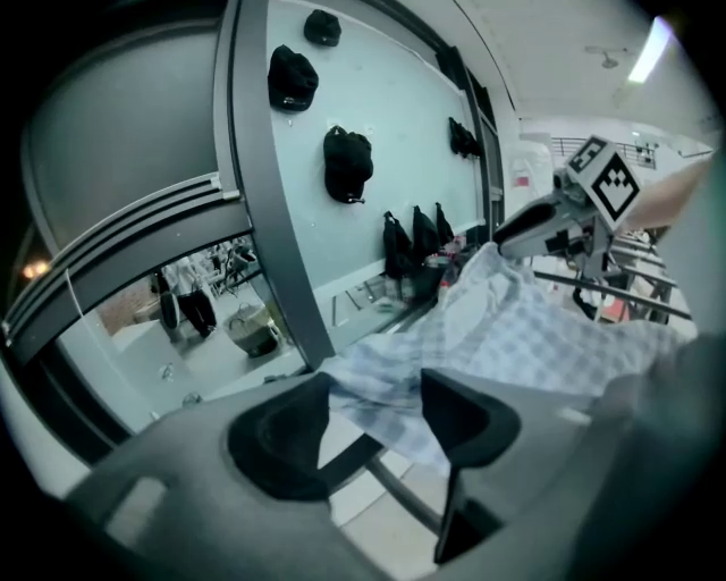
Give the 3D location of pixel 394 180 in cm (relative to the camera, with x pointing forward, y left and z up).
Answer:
(61.9, -9.3, 41.5)

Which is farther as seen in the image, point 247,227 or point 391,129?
point 391,129

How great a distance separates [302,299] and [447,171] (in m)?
1.075

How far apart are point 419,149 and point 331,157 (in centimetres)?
52.8

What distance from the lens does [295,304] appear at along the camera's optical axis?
360 millimetres

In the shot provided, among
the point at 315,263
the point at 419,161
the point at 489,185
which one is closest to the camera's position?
the point at 315,263

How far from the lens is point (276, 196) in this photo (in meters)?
0.289

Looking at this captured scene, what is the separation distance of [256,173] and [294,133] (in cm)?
22.6

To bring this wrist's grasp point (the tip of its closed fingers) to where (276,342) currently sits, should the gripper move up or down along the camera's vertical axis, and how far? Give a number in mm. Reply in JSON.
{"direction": "down", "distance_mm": 478}

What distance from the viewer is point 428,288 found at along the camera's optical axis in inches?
39.59

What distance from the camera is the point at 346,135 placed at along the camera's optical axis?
15.31 inches

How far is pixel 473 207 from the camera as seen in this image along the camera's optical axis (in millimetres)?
1237

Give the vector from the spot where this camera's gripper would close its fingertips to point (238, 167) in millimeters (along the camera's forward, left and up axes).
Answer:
(122, 252, 271)

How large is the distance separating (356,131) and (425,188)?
1.435 ft

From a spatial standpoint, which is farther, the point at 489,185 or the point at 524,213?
the point at 489,185

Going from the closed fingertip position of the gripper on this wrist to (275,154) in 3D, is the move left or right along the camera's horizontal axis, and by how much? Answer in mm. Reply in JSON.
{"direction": "left", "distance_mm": 197}

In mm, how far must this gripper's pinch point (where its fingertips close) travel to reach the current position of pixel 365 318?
767

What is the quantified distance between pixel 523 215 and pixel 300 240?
48.0cm

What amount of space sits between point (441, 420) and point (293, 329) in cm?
37.1

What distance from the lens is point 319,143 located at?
0.405 m

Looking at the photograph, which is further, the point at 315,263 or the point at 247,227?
the point at 315,263

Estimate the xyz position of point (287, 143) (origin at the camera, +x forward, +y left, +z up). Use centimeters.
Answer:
(35.2, 22.2, 37.7)

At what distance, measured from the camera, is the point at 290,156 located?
1.208ft

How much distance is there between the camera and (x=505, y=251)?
0.608 feet

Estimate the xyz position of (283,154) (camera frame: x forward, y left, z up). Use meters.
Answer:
(0.355, 0.229, 0.340)

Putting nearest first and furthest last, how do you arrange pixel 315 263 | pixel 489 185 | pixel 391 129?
pixel 315 263 < pixel 391 129 < pixel 489 185

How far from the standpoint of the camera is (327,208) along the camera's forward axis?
47.4cm
